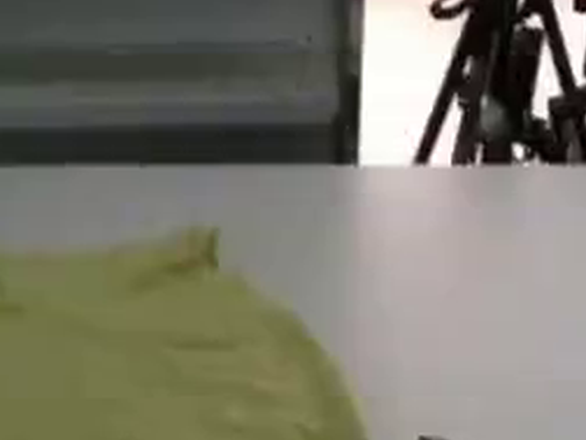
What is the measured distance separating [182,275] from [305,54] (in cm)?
96.5

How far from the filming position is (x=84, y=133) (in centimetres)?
149.0

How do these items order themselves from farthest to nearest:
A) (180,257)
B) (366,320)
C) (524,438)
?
(180,257)
(366,320)
(524,438)

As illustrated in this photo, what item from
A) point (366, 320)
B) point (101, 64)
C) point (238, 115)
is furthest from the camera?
point (101, 64)

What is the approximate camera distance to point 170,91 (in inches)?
46.22

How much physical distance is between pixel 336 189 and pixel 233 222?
0.319ft

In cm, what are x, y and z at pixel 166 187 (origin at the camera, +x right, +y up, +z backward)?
(-10.2, 2.5, -62.1)

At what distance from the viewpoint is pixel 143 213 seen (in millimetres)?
574

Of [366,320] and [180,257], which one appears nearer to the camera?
[366,320]

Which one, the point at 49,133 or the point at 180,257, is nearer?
the point at 180,257

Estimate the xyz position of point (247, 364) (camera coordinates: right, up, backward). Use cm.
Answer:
(-2.3, -7.3, -38.3)

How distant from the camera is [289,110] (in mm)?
1129

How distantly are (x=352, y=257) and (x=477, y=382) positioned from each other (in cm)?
15.0

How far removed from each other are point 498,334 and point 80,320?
23.1 cm

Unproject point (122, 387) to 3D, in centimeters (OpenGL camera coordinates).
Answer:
(-8.4, -8.2, -36.8)

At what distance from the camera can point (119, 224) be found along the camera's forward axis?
55.5 cm

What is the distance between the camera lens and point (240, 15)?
4.746 ft

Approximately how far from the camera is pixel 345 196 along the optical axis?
1.958 feet

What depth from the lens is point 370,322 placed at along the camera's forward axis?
42.5 centimetres

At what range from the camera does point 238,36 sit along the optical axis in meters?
1.462

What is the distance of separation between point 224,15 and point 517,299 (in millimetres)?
1113

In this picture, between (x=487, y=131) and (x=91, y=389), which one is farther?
(x=487, y=131)

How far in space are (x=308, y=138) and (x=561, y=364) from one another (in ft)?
3.694
